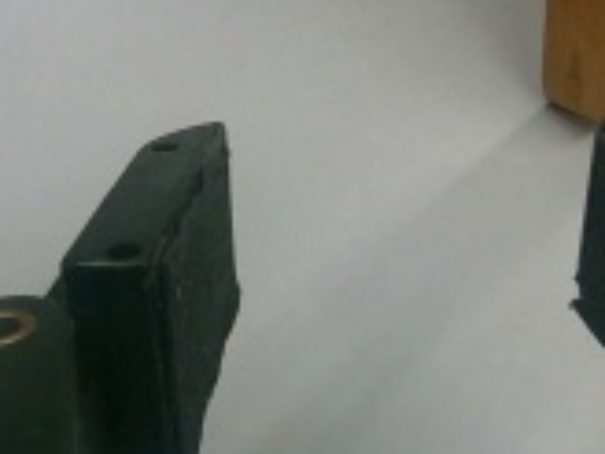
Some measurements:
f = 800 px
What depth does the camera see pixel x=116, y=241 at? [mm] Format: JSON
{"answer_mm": 82}

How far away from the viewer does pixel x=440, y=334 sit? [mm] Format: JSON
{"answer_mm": 165}

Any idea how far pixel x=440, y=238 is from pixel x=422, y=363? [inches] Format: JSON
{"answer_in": 1.2}

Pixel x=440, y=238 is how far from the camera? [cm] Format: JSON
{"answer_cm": 17.7}

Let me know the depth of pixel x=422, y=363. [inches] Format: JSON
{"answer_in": 6.3}

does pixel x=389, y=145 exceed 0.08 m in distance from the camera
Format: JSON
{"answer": true}

